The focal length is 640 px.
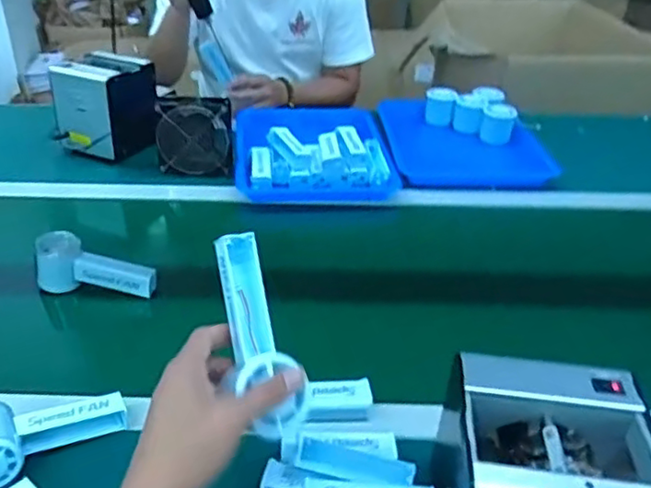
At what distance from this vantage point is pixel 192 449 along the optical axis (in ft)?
1.31

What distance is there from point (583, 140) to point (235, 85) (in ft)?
2.21

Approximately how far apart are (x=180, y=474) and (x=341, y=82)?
1213mm

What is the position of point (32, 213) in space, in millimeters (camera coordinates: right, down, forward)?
(-514, -54, 1076)

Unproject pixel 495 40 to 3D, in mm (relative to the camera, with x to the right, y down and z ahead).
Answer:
(480, -577, 1865)

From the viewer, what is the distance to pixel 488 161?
1199mm

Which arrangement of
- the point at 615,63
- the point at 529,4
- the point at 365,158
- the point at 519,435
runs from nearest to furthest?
the point at 519,435 → the point at 365,158 → the point at 615,63 → the point at 529,4

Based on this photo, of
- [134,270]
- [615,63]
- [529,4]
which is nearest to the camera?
[134,270]

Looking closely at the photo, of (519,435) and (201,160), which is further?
(201,160)

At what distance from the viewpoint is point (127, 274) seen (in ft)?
2.48

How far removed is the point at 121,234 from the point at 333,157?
1.350 feet

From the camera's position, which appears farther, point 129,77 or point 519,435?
point 129,77

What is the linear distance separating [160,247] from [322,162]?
1.091ft

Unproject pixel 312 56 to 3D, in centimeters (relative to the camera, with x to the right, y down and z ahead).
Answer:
(-3.0, -41.8, 142.5)

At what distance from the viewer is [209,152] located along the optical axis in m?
1.02

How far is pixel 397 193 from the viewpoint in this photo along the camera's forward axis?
1.00 metres

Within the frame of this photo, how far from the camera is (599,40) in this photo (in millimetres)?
1613

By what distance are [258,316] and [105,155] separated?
0.67 metres

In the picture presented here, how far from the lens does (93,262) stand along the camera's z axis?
29.72 inches

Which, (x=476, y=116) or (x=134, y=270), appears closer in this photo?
(x=134, y=270)

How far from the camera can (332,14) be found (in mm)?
1384

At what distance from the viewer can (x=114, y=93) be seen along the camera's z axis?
0.99 metres

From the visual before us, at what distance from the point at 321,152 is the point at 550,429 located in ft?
2.13
